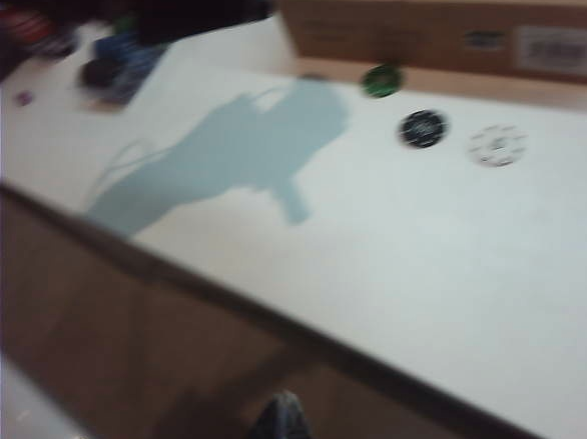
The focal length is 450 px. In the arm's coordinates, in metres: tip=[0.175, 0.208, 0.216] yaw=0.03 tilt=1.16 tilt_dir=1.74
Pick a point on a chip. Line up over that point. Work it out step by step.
Chip: pixel (382, 80)
Where the gripper would land: below the image
Offset right in the image ≈ -0.004 m
Offset up in the image ≈ 0.318 m
Image right, in the arm's axes = (cos(yaw), sin(yaw)) = (cos(0.03), sin(0.03)) = (1.000, 0.030)
Image up, in the arm's axes = (-sin(yaw), cos(yaw)) = (-0.030, 1.000)
Move = offset right × image right + offset up × image up = -0.004 × (1.000, 0.030) + 0.318 × (-0.030, 1.000) = (-0.014, 0.318) m
Goal = tip + move = (0.175, 0.208) + (-0.014, 0.318) = (0.161, 0.526) m
Distance to move = √((-0.014)² + 0.318²) = 0.318 m
Lined up to begin with (within 0.02 m)? 0.318 ≥ 0.02, so no
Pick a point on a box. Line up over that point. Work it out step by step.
Box: pixel (450, 30)
Where the gripper would land: below the image
Offset right in the image ≈ 0.058 m
Offset up in the image ≈ 0.309 m
Image right, in the arm's axes = (cos(yaw), sin(yaw)) = (cos(0.03), sin(0.03)) = (1.000, 0.030)
Image up, in the arm's axes = (-sin(yaw), cos(yaw)) = (-0.030, 1.000)
Move = offset right × image right + offset up × image up = 0.058 × (1.000, 0.030) + 0.309 × (-0.030, 1.000) = (0.049, 0.311) m
Goal = tip + move = (0.175, 0.208) + (0.049, 0.311) = (0.224, 0.519) m
Distance to move = √(0.049² + 0.311²) = 0.315 m
Lined up to begin with (within 0.02 m)? 0.315 ≥ 0.02, so no
